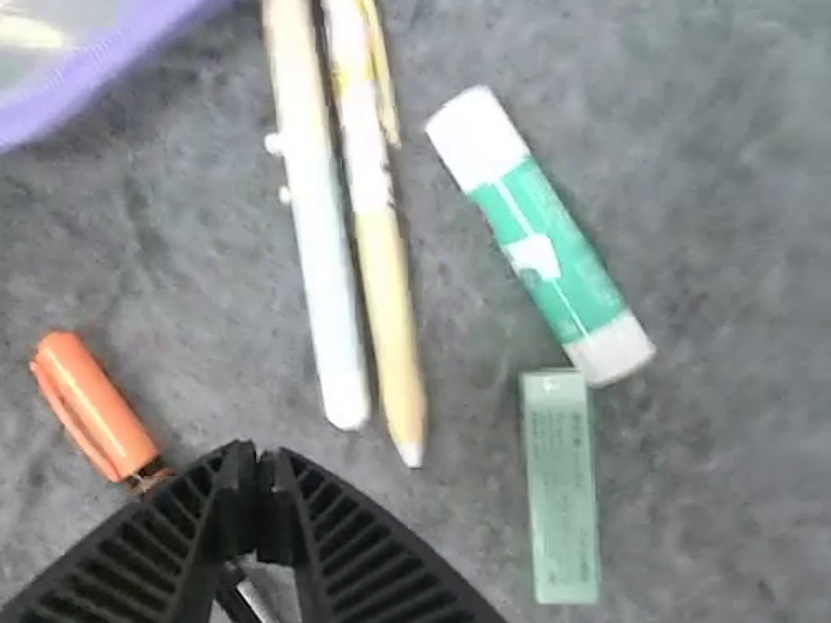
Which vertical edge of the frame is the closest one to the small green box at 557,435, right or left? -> Right
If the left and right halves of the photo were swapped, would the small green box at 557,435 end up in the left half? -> Yes
